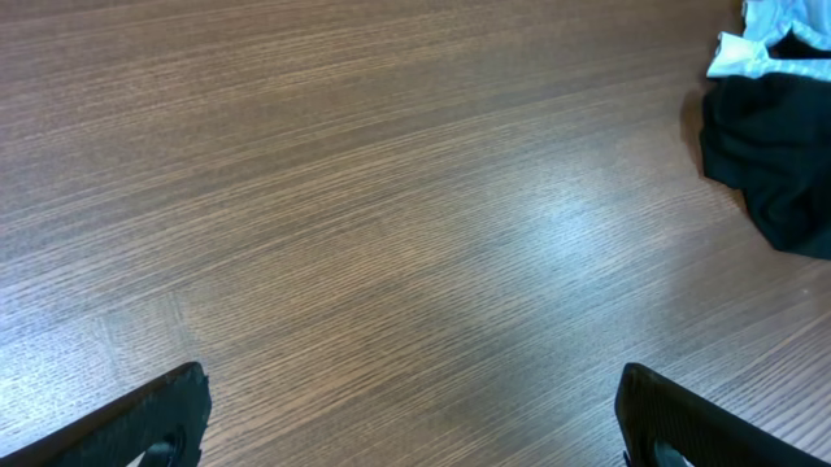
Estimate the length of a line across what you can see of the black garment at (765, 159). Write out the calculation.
True size ≈ 14.5 cm
Opposite edges: (765, 75), (765, 236)
Apparent size = 236 - 75 = 161 px
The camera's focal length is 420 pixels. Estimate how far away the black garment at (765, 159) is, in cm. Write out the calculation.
Depth = focal length * true size / apparent size = 420 * 14.5 / 161 = 37.8 cm
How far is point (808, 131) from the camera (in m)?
0.34
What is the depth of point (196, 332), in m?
0.24
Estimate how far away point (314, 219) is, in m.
0.27
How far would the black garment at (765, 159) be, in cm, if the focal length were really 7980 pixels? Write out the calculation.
Depth = focal length * true size / apparent size = 7980 * 14.5 / 161 = 718.7 cm
